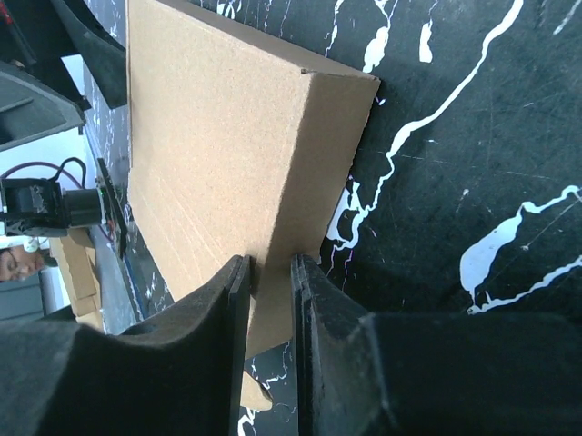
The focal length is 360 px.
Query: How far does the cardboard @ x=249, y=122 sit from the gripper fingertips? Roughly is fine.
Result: 6 centimeters.
